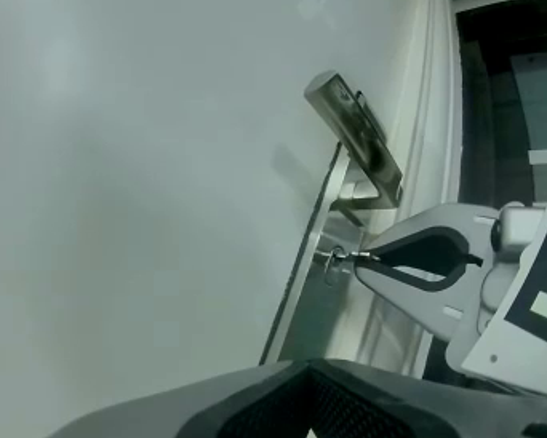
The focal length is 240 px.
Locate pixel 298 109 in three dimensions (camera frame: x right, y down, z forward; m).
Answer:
(0.020, -0.097, 0.206)

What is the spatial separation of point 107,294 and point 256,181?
0.12 meters

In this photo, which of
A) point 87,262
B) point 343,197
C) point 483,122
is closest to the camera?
point 87,262

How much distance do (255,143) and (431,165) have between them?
272 mm

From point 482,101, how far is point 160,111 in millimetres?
833

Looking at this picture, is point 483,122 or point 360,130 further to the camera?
point 483,122

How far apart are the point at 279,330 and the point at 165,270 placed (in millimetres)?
101

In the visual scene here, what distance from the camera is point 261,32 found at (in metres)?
0.18

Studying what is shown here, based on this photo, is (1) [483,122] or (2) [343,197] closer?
(2) [343,197]

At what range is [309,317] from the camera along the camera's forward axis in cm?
19.7

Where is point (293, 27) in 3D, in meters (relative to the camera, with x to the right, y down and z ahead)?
(0.014, -0.186, 0.204)

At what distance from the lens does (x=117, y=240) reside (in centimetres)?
12.3

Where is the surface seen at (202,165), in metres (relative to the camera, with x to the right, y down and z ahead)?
(-0.046, -0.035, 0.155)

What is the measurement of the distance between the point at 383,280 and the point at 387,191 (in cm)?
7.6

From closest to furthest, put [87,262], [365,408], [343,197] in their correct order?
[365,408] → [87,262] → [343,197]

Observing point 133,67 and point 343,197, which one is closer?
point 133,67

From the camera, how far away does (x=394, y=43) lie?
340 millimetres

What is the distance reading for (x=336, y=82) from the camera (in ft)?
0.42

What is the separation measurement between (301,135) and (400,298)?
15.7cm

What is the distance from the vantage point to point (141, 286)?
0.13m

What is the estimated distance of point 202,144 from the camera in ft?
0.51

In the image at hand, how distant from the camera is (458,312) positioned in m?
0.12

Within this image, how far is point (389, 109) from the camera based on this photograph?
0.31m
